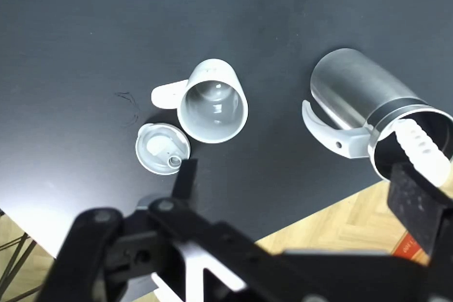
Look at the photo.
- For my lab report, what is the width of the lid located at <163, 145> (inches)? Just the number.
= 3.5
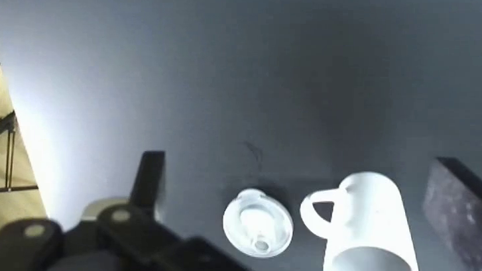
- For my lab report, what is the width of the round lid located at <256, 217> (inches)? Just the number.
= 3.6
